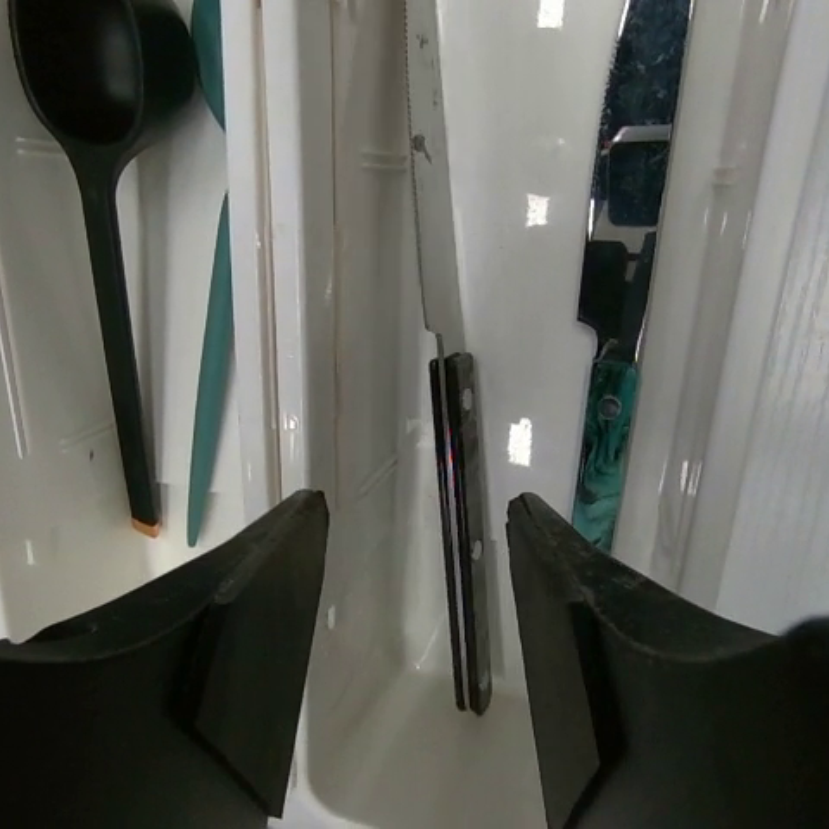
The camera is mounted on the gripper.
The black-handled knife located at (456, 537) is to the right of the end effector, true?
yes
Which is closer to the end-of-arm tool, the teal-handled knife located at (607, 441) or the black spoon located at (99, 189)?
That's the teal-handled knife.
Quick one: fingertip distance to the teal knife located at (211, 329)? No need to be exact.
I'd put it at 10 centimetres.
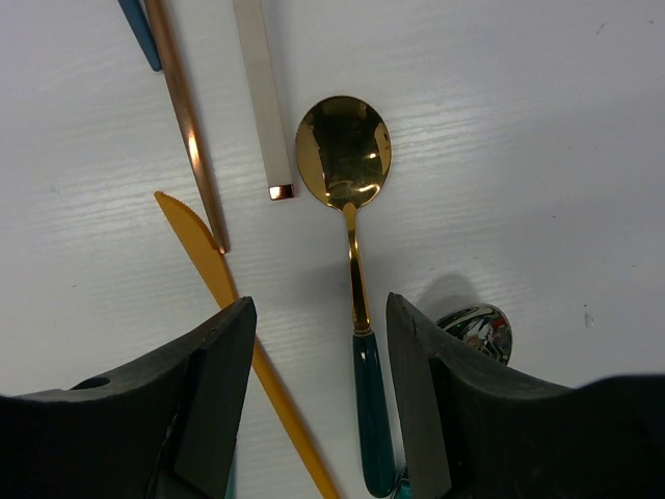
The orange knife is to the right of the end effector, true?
no
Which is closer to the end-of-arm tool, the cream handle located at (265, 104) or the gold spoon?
That's the gold spoon.
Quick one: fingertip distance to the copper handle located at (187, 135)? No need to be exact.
I'd put it at 10 centimetres.
